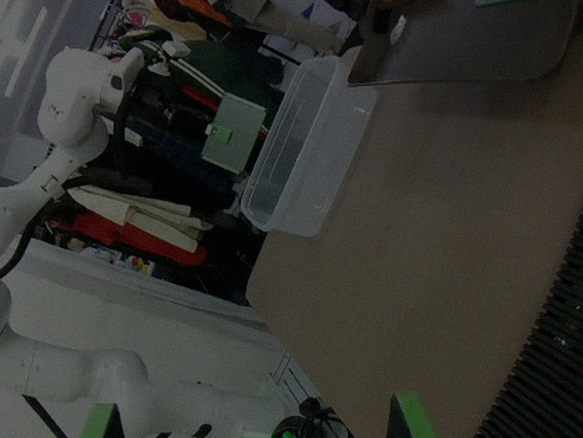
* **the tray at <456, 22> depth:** 56.6 cm.
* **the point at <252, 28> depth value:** 324.2 cm.
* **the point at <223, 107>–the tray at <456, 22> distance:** 41.4 cm.
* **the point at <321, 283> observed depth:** 81.4 cm.
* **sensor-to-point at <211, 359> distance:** 204.9 cm.
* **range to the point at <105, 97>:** 76.6 cm.
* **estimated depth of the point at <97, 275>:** 206.8 cm.
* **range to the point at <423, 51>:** 61.2 cm.
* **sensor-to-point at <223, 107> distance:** 82.6 cm.
